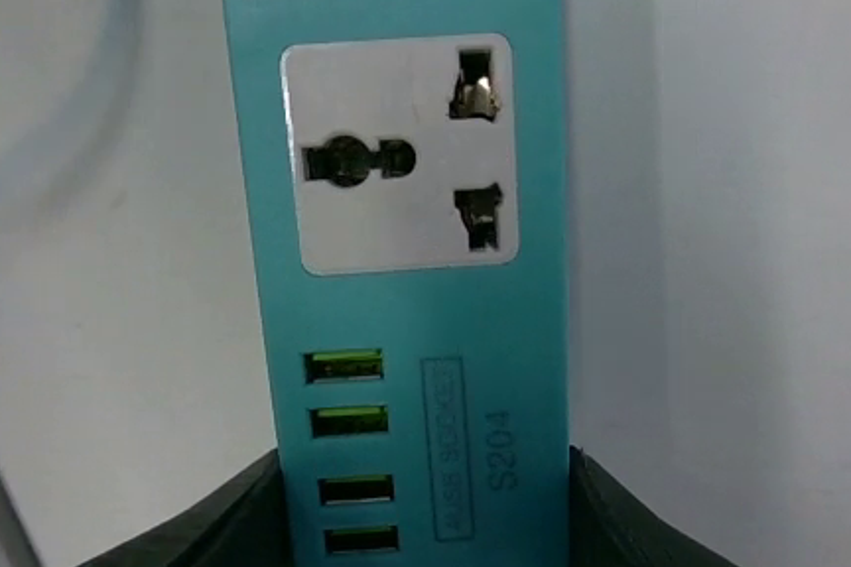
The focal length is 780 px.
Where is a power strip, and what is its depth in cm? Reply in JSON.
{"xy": [396, 26], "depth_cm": 10.8}
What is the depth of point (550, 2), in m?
0.108
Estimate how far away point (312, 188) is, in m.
0.116
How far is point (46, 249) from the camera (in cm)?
19.5
